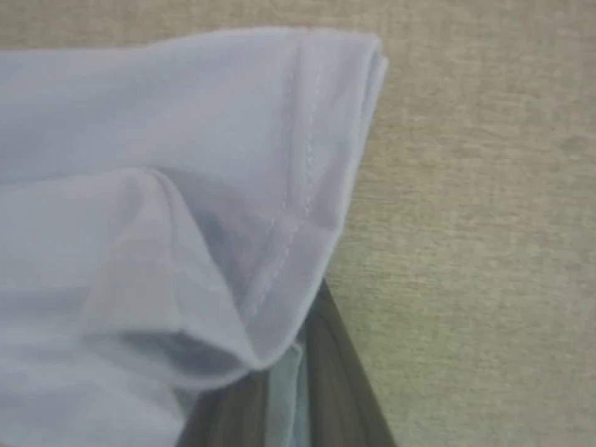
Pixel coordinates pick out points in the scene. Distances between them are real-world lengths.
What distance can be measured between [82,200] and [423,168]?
111 millimetres

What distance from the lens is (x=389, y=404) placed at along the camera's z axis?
110 millimetres

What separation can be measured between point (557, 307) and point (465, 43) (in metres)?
0.087

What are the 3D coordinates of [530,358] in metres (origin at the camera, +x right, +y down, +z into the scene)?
(0.077, 0.045, 0.105)

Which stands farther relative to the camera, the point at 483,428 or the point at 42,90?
the point at 483,428

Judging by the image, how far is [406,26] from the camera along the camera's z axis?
8.9 cm

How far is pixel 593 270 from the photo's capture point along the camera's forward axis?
0.099 metres

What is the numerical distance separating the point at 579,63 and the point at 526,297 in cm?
7.2

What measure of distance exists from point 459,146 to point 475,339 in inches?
2.47

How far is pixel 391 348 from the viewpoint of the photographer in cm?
10.6

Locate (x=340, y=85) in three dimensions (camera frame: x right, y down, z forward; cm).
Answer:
(1.3, -4.0, 9.0)

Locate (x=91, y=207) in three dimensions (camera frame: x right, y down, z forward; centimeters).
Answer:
(-6.9, -0.5, 9.7)

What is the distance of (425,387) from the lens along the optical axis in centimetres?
10.8

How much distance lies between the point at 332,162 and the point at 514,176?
5.4cm

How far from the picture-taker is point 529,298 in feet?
0.332

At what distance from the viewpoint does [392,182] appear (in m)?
0.096

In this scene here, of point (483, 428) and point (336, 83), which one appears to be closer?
point (336, 83)

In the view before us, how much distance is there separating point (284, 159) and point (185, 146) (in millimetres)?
34

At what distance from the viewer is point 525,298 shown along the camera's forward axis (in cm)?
10.1

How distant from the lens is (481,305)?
10.2cm
